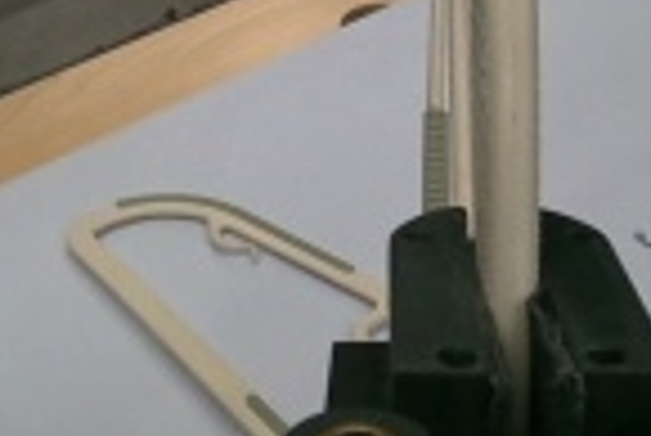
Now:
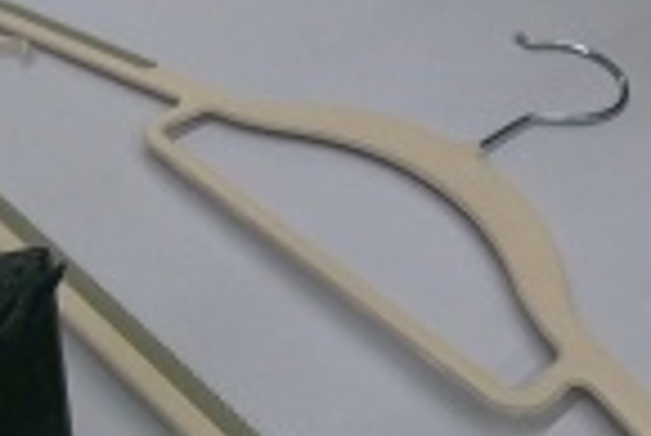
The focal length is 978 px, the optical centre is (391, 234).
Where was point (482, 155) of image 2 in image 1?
hidden
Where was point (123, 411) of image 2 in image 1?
out of view
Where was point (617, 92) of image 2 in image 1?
out of view
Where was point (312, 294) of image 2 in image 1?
out of view
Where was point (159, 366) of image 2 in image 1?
out of view
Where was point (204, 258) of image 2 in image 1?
out of view
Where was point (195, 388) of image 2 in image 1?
out of view
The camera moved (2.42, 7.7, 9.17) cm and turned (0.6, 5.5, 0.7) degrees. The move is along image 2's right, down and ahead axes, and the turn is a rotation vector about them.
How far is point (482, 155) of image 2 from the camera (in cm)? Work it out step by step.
Match in image 1: hidden, so can't triangulate
Depth: about 30.7 cm
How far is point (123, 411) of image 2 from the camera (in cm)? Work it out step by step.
Match in image 1: out of view, so can't triangulate
Depth: about 23.3 cm
